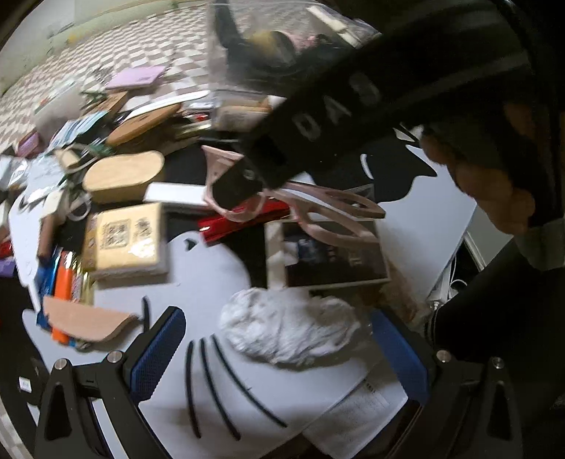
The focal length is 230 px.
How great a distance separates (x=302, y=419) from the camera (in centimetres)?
12.5

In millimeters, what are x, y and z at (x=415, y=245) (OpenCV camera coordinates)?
(150, 16, 222)

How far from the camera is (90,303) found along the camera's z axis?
0.126m

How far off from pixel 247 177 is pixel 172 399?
15.6cm

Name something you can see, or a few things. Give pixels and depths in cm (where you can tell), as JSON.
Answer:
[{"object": "oval wooden box", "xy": [121, 175], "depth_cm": 16.4}, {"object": "yellow tissue pack", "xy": [129, 238], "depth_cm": 13.8}, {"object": "crumpled white tissue", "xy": [308, 341], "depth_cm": 12.2}, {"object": "red tube", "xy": [221, 227], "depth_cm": 17.5}, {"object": "framed card", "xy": [327, 252], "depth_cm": 16.9}, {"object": "clear plastic container", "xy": [243, 65]}]

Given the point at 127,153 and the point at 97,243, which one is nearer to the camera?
the point at 97,243

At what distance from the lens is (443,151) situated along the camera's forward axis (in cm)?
6.6

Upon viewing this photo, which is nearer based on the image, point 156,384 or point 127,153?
point 156,384

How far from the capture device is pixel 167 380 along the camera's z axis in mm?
117

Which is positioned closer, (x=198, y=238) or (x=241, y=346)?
(x=241, y=346)

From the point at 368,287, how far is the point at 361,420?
4.73 inches

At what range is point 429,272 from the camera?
212mm

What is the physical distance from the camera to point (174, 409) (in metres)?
0.108

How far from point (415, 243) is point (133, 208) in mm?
279

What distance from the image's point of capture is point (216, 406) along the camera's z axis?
0.385 ft

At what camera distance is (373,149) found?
0.935 ft

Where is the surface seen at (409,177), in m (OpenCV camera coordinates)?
(0.176, -0.075, 0.273)
